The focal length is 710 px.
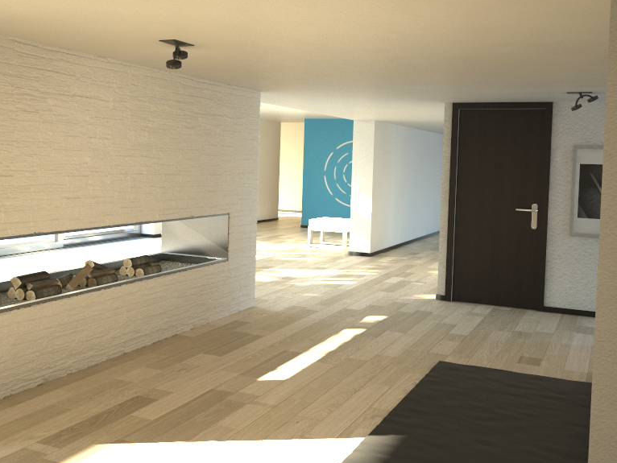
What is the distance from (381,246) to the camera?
10779mm

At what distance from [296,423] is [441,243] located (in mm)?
3806

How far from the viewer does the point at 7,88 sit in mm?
3715

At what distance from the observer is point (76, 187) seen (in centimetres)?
426

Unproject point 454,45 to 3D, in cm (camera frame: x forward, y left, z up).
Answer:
(365, -75, 95)

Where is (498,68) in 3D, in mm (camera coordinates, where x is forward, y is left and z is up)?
(4444, -1185, 1019)

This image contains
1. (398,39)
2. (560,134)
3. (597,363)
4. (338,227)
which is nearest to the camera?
(597,363)

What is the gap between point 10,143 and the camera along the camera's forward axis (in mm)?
3764

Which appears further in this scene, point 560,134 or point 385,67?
point 560,134

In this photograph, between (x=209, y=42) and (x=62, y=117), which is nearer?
(x=209, y=42)

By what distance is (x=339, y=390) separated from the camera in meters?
4.26

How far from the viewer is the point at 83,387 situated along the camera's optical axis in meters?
4.11

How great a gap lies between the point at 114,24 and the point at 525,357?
11.8 ft

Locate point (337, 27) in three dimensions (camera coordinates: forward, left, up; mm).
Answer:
(3238, -131, 935)

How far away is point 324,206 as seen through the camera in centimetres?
1423

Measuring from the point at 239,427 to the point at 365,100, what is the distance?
13.6 ft

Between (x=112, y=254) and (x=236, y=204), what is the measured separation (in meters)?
4.13

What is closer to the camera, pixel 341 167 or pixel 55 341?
pixel 55 341

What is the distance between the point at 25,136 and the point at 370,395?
2435mm

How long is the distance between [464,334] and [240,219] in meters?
2.09

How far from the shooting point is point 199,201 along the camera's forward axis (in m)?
5.57

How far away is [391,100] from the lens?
6878mm

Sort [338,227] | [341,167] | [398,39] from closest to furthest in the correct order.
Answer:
[398,39]
[338,227]
[341,167]
